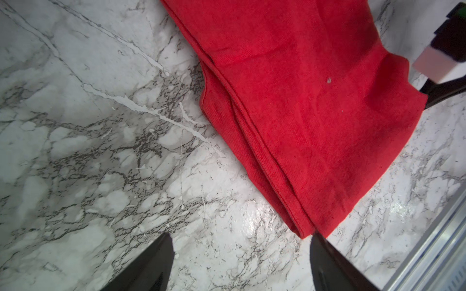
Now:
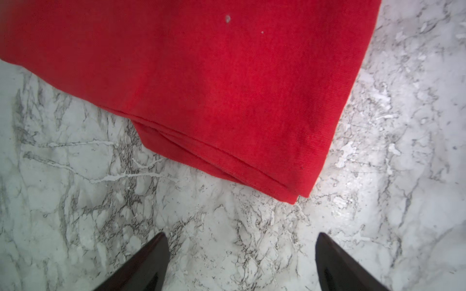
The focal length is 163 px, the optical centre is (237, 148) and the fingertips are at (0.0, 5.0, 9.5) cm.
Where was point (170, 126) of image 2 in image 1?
[250, 114]
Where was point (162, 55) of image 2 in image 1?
[276, 54]
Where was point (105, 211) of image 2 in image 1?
[86, 139]
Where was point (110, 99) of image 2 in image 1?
[206, 37]
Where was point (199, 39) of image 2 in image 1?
[305, 72]
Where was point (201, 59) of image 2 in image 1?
[302, 88]
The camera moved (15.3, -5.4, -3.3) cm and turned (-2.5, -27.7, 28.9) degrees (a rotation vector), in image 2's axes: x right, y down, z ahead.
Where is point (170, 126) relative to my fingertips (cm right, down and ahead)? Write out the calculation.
In image 1: (250, 114)
Lens distortion: small
Corrected for the turn = (250, 114) rotated by (2.5, 27.7, -28.9) degrees = (312, 77)
Shift in x = 312 - 170 = 142 px
Pixels from centre = 312 - 237 = 75 px
Depth = (focal length * move right - pixels from centre * move ahead) / shift = (163 * 15.3 - 75 * (-3.3)) / 142 = (2493.9 - (-247.5)) / 142 = 2741.4 / 142 = 19.3 cm
Right of the camera = (x - centre x) * depth / focal length = (170 - 237) * 19.3 / 163 = -7.9 cm
Down from the camera = (y - centre y) * depth / focal length = (126 - 148) * 19.3 / 163 = -2.6 cm
Offset = (right, down, depth) - fingertips = (-7.9, -2.6, 19.3) - (0.0, 5.0, 9.5) = (-7.9, -7.6, 9.8) cm
Would the fingertips close on that exact spot? no
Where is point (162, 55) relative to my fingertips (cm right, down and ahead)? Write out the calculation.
In image 1: (276, 54)
Lens distortion: small
Corrected for the turn = (276, 54) rotated by (2.5, 27.7, -28.9) degrees = (305, -5)
Shift in x = 305 - 162 = 143 px
Pixels from centre = 305 - 237 = 68 px
Depth = (focal length * move right - pixels from centre * move ahead) / shift = (163 * 15.3 - 68 * (-3.3)) / 143 = (2493.9 - (-224.4)) / 143 = 2718.3 / 143 = 19.0 cm
Right of the camera ≈ -8.9 cm
Down from the camera ≈ -10.2 cm
Offset = (right, down, depth) - fingertips = (-8.9, -10.2, 19.0) - (0.0, 5.0, 9.5) = (-8.9, -15.2, 9.5) cm
Would the fingertips close on that exact spot? no
